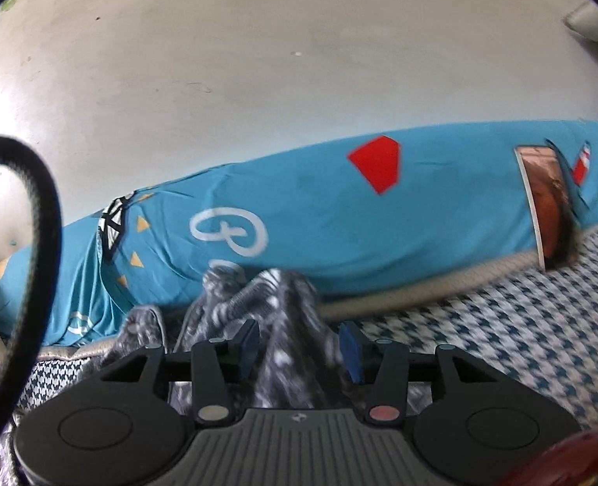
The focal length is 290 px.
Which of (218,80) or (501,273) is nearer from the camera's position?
(501,273)

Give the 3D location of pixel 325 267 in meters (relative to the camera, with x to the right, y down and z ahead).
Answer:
(0.026, 0.025, 0.294)

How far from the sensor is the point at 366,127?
1.085ft

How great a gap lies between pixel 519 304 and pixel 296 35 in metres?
0.38

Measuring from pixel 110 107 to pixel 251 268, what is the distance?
298 mm

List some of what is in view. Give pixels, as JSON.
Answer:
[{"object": "black cable", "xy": [41, 238]}]

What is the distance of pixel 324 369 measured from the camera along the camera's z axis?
7.15 inches

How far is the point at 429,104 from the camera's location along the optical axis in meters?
0.32

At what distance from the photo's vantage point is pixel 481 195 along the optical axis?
0.898ft

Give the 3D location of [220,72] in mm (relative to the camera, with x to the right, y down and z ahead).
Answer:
(-93, -207, 301)

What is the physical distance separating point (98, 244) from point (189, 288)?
0.14 meters

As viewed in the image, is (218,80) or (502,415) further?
(218,80)

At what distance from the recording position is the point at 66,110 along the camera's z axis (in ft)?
0.97

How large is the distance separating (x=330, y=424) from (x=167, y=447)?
32mm

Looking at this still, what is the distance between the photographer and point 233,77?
0.30 m

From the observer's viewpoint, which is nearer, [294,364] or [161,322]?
[294,364]

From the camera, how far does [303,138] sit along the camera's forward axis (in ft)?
1.10

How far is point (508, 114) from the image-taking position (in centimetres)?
30.7
